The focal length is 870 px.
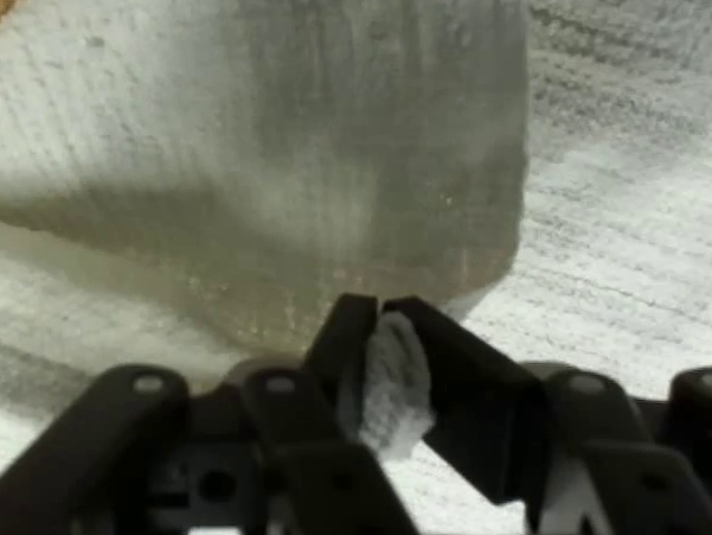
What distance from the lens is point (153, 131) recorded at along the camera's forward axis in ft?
0.62

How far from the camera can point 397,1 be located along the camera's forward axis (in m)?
0.17

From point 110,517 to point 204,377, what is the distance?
3.83 inches

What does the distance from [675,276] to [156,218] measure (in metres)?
0.14

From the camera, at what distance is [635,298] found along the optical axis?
24.8cm

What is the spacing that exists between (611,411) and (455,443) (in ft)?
0.11

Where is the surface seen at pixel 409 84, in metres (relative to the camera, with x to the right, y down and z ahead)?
(0.011, -0.038, 0.185)

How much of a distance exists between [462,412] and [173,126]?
0.09 meters

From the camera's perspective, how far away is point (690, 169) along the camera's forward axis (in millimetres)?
219

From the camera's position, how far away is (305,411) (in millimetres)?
120

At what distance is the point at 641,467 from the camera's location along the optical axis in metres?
0.11

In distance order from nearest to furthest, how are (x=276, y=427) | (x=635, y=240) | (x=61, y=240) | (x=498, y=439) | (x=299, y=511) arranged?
(x=299, y=511) → (x=276, y=427) → (x=498, y=439) → (x=61, y=240) → (x=635, y=240)

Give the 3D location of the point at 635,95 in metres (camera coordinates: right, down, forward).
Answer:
(0.061, -0.038, 0.204)

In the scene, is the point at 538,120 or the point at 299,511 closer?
the point at 299,511

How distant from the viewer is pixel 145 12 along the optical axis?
0.567 feet

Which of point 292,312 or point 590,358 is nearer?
point 292,312

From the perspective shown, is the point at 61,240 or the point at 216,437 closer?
the point at 216,437

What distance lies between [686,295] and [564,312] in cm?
3.1

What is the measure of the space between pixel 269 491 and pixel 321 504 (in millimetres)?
17

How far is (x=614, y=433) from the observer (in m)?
0.12

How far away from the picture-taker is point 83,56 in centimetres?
17.8

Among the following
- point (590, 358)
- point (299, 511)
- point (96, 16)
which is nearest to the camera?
point (299, 511)

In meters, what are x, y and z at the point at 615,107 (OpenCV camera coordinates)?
(0.057, -0.036, 0.205)
